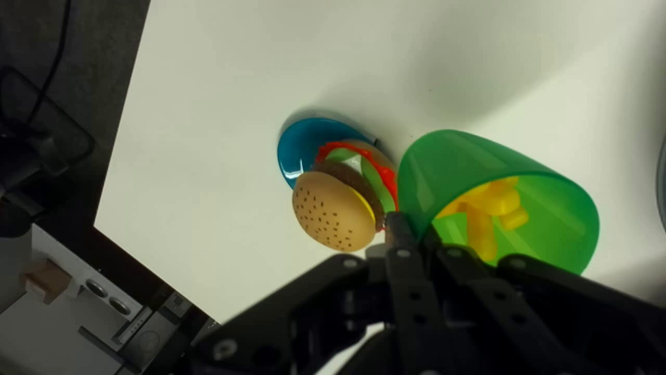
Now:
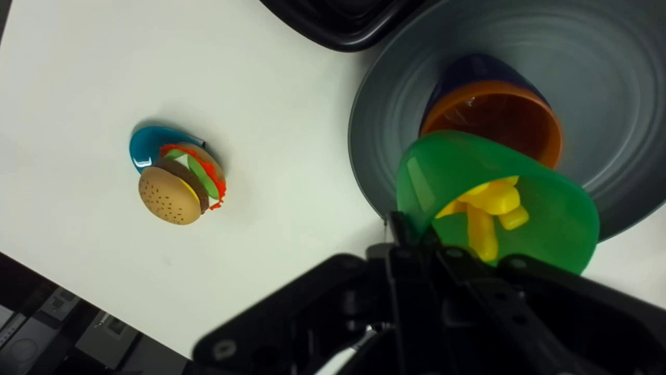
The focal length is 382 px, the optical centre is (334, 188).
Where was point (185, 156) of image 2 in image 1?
[357, 158]
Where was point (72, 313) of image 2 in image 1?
[188, 312]
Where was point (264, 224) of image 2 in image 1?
hidden
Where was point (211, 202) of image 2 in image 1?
hidden
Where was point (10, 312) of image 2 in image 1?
[140, 306]
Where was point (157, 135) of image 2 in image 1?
[316, 129]
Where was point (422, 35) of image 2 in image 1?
out of view
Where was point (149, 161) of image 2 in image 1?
[299, 167]
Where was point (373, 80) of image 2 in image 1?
out of view
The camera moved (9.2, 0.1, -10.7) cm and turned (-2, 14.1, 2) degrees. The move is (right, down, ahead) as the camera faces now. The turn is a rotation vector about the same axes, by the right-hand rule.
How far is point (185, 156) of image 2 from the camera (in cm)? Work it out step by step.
Match in image 1: (357, 158)
Lens distortion: small
Corrected for the turn = (357, 158) rotated by (2, -14.1, -2) degrees = (261, 145)
Disparity in x = 261 - 185 = 76 px
Pixels from centre = 261 - 334 = -73 px
Depth = (focal length * move right - pixels from centre * move ahead) / disparity = (382 * 9.2 - (-73) * (-10.7)) / 76 = (3514.4 - 781.1) / 76 = 2733.3 / 76 = 36.0 cm
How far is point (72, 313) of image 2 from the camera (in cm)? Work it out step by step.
Match in image 1: (188, 312)
Lens distortion: small
Corrected for the turn = (188, 312) rotated by (2, -14.1, -2) degrees = (74, 321)
Disparity in y = 321 - 313 = 8 px, too small to triangulate
Depth by eye ≈ 204.9 cm
